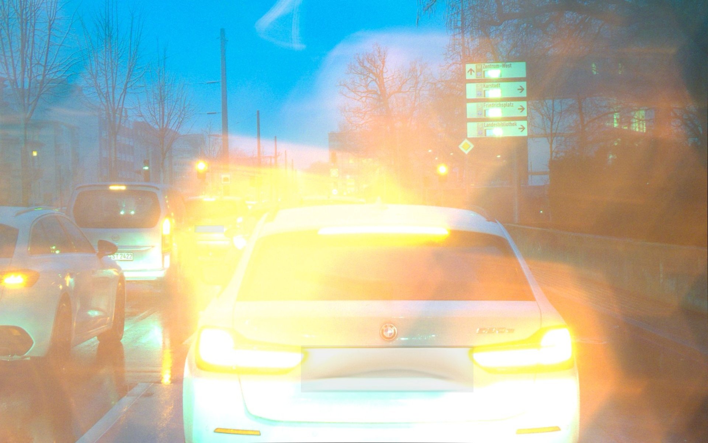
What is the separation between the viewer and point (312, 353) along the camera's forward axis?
5174 millimetres

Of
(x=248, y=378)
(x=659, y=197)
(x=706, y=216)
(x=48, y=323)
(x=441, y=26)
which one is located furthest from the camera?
(x=441, y=26)

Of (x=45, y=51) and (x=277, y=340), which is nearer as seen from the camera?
(x=277, y=340)

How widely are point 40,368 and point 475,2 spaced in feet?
93.1

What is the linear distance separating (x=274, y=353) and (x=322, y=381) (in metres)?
0.23

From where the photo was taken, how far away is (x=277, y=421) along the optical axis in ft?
16.8

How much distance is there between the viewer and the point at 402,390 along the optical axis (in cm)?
516

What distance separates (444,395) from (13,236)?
5.56 metres

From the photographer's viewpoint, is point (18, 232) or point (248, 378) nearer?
point (248, 378)

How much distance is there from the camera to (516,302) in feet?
16.9

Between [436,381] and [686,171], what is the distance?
17.2m

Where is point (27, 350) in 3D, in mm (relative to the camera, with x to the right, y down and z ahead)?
(-2487, 1011, 9679)

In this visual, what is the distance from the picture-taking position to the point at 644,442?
506 centimetres

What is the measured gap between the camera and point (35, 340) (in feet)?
32.0

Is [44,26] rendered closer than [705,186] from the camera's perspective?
No

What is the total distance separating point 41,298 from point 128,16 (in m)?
26.7

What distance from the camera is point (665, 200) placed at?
21.9m

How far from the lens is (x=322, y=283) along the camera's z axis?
17.1 ft

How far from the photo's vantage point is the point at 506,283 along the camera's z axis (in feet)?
16.9

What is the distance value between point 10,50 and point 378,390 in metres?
20.6

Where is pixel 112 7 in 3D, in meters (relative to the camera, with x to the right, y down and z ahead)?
(-6.70, -5.80, 35.37)

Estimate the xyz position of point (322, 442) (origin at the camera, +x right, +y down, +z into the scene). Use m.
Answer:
(-0.12, 0.90, 5.10)

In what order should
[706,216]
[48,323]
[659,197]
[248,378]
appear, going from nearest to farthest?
1. [248,378]
2. [48,323]
3. [706,216]
4. [659,197]
